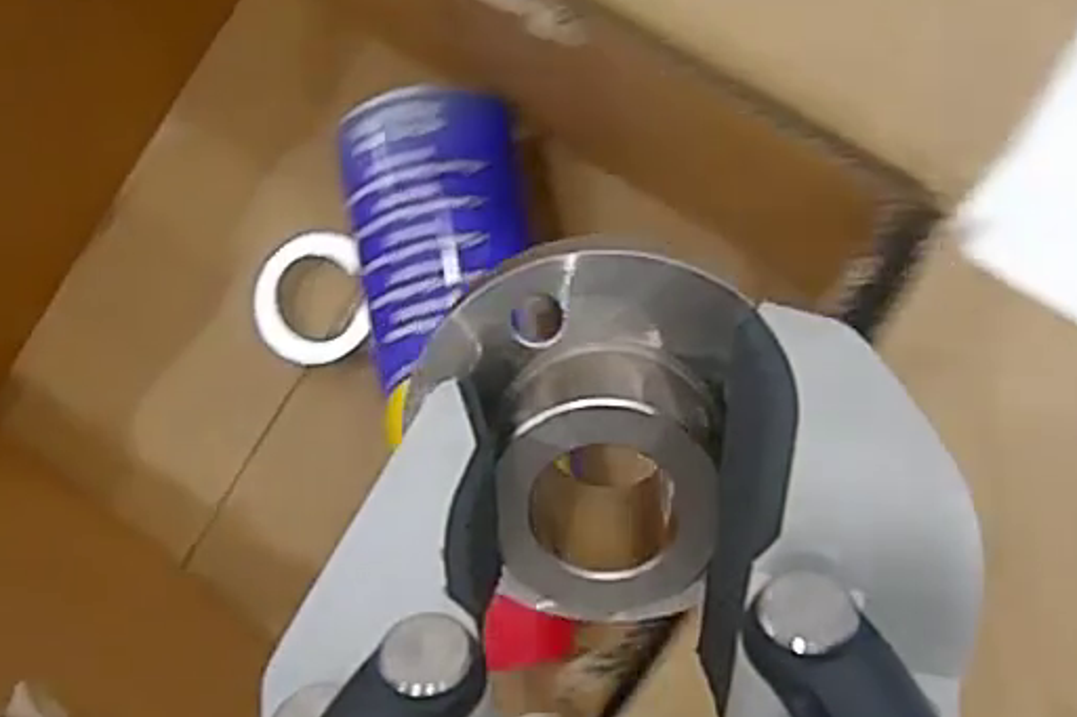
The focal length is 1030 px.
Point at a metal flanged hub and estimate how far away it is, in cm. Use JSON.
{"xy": [592, 345], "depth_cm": 11.6}
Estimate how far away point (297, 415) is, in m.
0.40
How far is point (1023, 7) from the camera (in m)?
0.20
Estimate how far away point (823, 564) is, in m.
0.09
